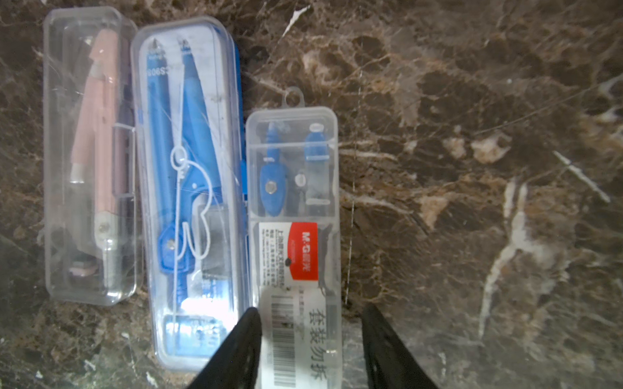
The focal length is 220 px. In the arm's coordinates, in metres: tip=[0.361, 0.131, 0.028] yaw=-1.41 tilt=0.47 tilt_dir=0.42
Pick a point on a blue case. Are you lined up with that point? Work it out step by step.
Blue case: at (189, 188)
Spot straight below the gripper: (311, 317)
Error right in the picture: about -0.059 m
Error up in the picture: about 0.052 m
Picture right, in the arm's axes = (cos(yaw), sin(yaw)) = (cos(-1.41), sin(-1.41)) = (0.160, -0.987)
Picture up, in the arm's axes = (-sin(yaw), cos(yaw)) = (0.987, 0.160)
Move = error right * picture right + error up * picture up = -0.059 * (0.160, -0.987) + 0.052 * (0.987, 0.160) = (0.042, 0.067) m
Target = tip + move = (0.361, 0.131) + (0.042, 0.067) = (0.403, 0.198) m
Length of the move = sqrt(0.042^2 + 0.067^2) = 0.079 m
Lined up (within 0.02 m)? 0.079 >= 0.02, so no
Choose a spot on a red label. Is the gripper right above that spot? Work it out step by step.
Red label: at (304, 252)
Spot straight below the gripper: (311, 317)
Error right in the picture: about -0.004 m
Error up in the picture: about 0.027 m
Picture right, in the arm's axes = (cos(yaw), sin(yaw)) = (cos(-1.41), sin(-1.41)) = (0.160, -0.987)
Picture up, in the arm's axes = (-sin(yaw), cos(yaw)) = (0.987, 0.160)
Move = error right * picture right + error up * picture up = -0.004 * (0.160, -0.987) + 0.027 * (0.987, 0.160) = (0.026, 0.008) m
Target = tip + move = (0.361, 0.131) + (0.026, 0.008) = (0.387, 0.139) m
Length of the move = sqrt(0.026^2 + 0.008^2) = 0.027 m
Lined up (within 0.02 m)? 0.027 >= 0.02, so no
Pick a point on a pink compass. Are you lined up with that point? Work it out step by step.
Pink compass: at (89, 154)
Spot straight below the gripper: (311, 317)
Error right in the picture: about -0.120 m
Error up in the picture: about 0.069 m
Picture right, in the arm's axes = (cos(yaw), sin(yaw)) = (cos(-1.41), sin(-1.41)) = (0.160, -0.987)
Picture up, in the arm's axes = (-sin(yaw), cos(yaw)) = (0.987, 0.160)
Move = error right * picture right + error up * picture up = -0.120 * (0.160, -0.987) + 0.069 * (0.987, 0.160) = (0.049, 0.129) m
Target = tip + move = (0.361, 0.131) + (0.049, 0.129) = (0.410, 0.260) m
Length of the move = sqrt(0.049^2 + 0.129^2) = 0.138 m
Lined up (within 0.02 m)? 0.138 >= 0.02, so no
